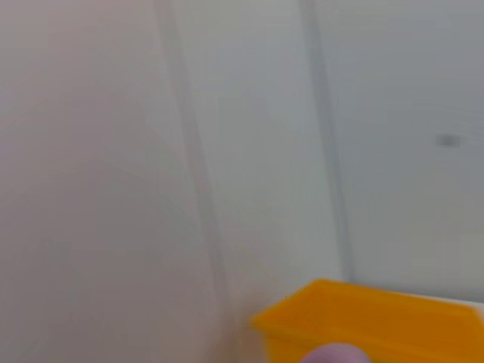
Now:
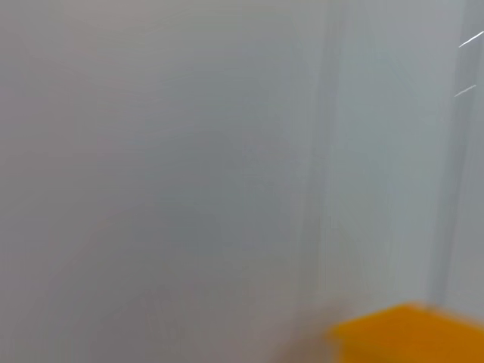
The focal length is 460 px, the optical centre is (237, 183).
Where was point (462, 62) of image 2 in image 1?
[348, 25]
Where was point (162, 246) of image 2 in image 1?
[57, 279]
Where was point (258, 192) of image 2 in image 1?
[158, 197]
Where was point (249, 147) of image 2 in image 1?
[140, 154]
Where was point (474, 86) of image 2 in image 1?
[361, 48]
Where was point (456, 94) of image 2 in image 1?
[345, 58]
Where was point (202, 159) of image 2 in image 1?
[88, 178]
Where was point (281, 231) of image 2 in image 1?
[190, 229]
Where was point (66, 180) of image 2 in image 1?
out of view
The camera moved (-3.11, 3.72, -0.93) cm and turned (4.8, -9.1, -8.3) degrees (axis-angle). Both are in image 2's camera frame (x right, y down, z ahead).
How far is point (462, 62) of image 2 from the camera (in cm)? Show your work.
Same point in image 1: (348, 25)
Lens distortion: small
With the camera's turn undone = (348, 25) rotated by (-4.8, 9.1, 8.3) degrees = (445, 83)
Disparity in y = 83 - 62 = 21 px
Pixels from centre = 83 - 183 = -100 px
Depth = (focal length * move down - pixels from centre * move ahead) / disparity = (460 * 3.72 - (-100) * (-0.93)) / 21 = (1711.2 - 93) / 21 = 1618.2 / 21 = 77.1 cm
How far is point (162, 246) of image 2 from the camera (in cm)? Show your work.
Same point in image 1: (57, 279)
Lens distortion: small
With the camera's turn undone = (57, 279) rotated by (-4.8, 9.1, 8.3) degrees = (120, 293)
Disparity in y = 293 - 246 = 47 px
Pixels from centre = 293 - 183 = 110 px
Depth = (focal length * move down - pixels from centre * move ahead) / disparity = (460 * 3.72 - 110 * (-0.93)) / 47 = (1711.2 - (-102.3)) / 47 = 1813.5 / 47 = 38.6 cm
